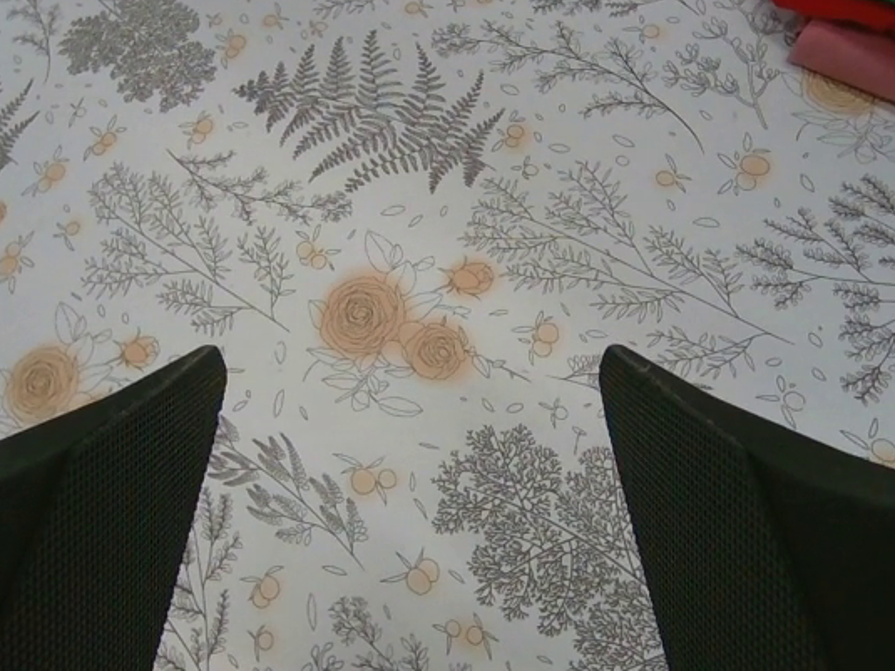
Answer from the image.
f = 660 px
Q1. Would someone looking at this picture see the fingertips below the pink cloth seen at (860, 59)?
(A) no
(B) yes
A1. (B) yes

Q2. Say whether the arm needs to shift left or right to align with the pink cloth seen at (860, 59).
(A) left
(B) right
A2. (B) right

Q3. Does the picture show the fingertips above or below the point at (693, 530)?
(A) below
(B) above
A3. (B) above

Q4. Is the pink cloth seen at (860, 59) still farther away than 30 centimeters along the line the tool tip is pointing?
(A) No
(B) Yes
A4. (A) No

